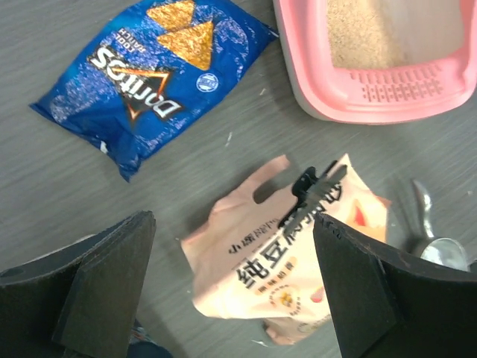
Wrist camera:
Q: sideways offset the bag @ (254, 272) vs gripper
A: right: 0.019m
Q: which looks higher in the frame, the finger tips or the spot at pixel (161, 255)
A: the finger tips
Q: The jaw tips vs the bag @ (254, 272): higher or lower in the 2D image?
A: higher
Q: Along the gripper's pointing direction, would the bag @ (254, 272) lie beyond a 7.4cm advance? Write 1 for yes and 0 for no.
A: 0
